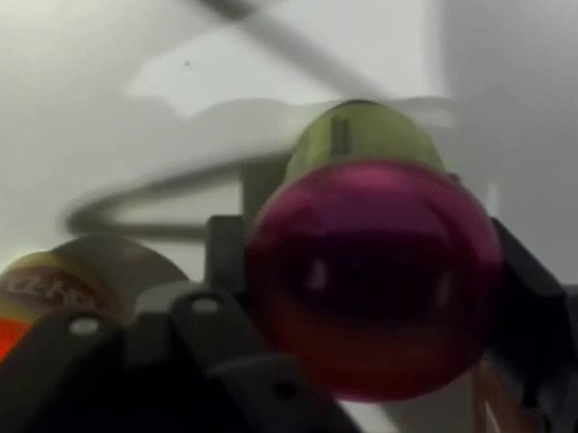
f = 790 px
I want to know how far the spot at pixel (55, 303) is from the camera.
Close to 18.1 cm.
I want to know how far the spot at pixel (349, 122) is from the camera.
Close to 17.7 cm.
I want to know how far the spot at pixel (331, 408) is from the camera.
Close to 9.6 cm.
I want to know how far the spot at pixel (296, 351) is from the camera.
Close to 16.1 cm.
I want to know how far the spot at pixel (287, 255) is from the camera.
Close to 15.5 cm.
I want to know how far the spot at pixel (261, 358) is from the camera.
Close to 10.7 cm.
